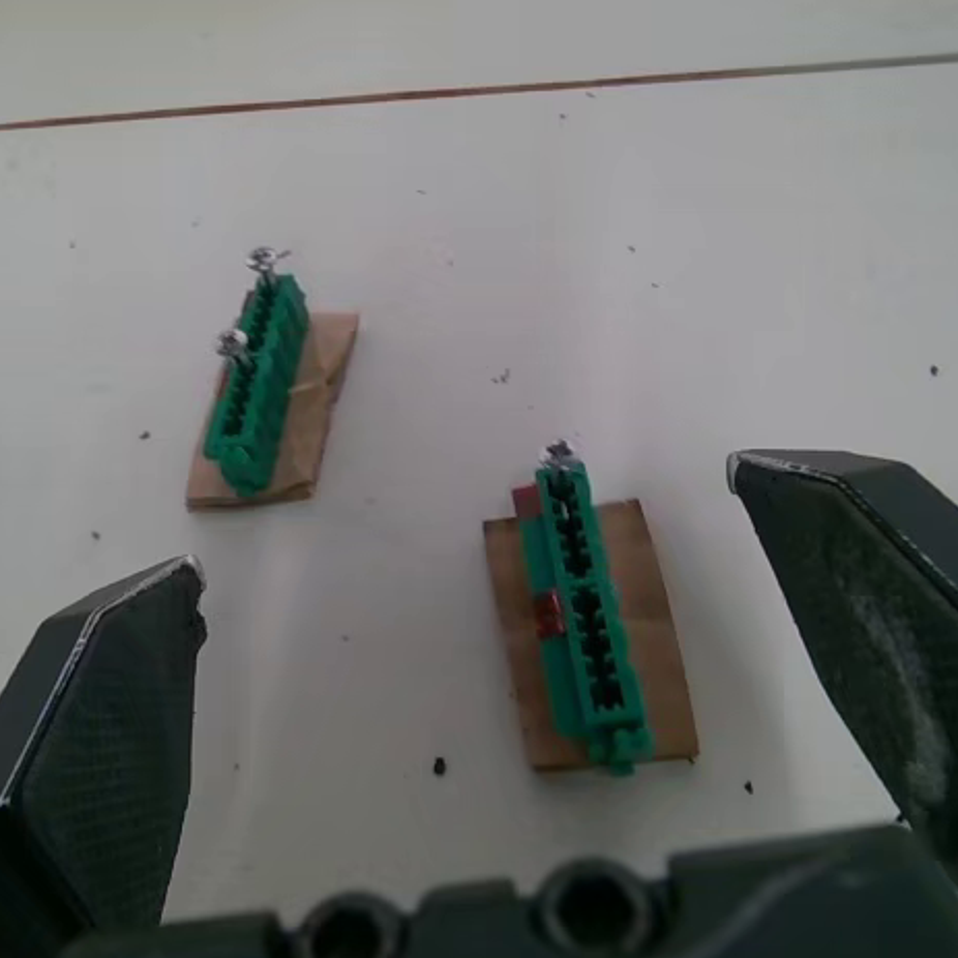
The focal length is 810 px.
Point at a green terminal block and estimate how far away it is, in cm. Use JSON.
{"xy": [596, 694], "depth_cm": 10.5}
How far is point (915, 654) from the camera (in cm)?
6.7
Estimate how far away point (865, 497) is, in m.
0.075
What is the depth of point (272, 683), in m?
0.122
